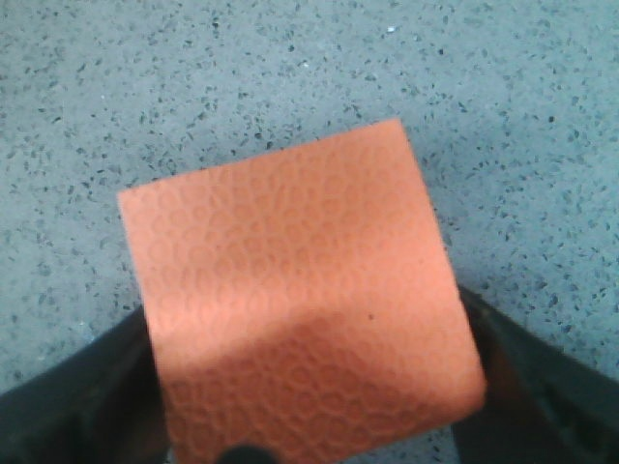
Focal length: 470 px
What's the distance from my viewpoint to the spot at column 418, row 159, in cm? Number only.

16.3

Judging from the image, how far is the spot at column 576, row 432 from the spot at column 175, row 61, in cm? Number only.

15.8

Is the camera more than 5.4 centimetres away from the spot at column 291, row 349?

yes

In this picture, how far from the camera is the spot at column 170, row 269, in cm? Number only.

8.9

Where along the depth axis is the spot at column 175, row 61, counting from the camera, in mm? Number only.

170

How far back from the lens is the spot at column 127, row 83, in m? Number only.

0.167

